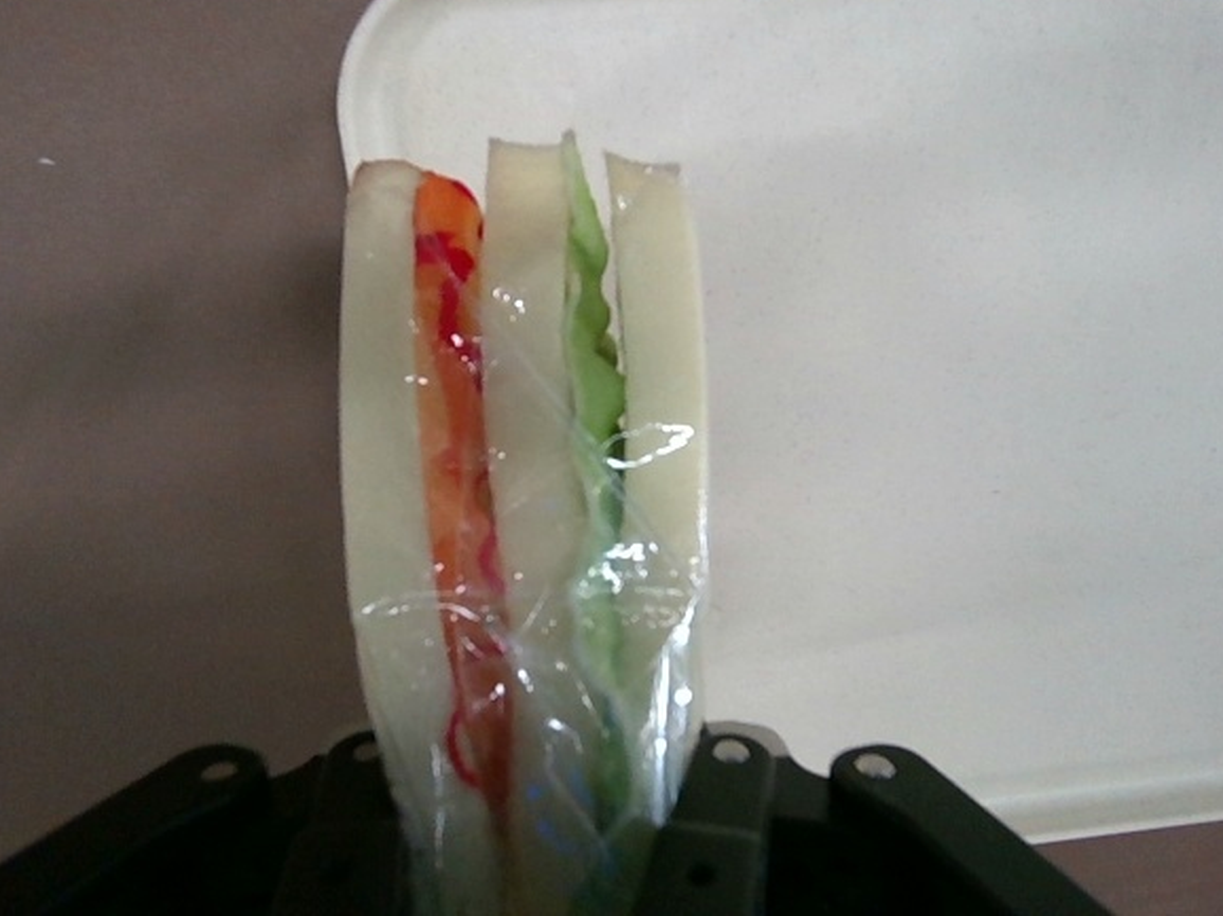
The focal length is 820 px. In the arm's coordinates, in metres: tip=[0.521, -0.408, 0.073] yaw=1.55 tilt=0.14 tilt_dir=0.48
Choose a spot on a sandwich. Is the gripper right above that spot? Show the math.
Sandwich: at (523, 515)
Where the gripper would land: (567, 534)
Gap right in the picture ≈ -0.004 m
Gap up in the picture ≈ 0.058 m
Picture right, in the arm's axes = (cos(yaw), sin(yaw)) = (cos(1.55), sin(1.55)) = (0.021, 1.000)
Picture up, in the arm's axes = (-sin(yaw), cos(yaw)) = (-1.000, 0.021)
Move = gap right · picture right + gap up · picture up = -0.004 · (0.021, 1.000) + 0.058 · (-1.000, 0.021) = (-0.058, -0.003) m
New position = tip + move = (0.521, -0.408) + (-0.058, -0.003) = (0.463, -0.411) m
Distance to move = √((-0.058)² + (-0.003)²) = 0.058 m
Lined up (within 0.02 m)? 0.058 ≥ 0.02, so no
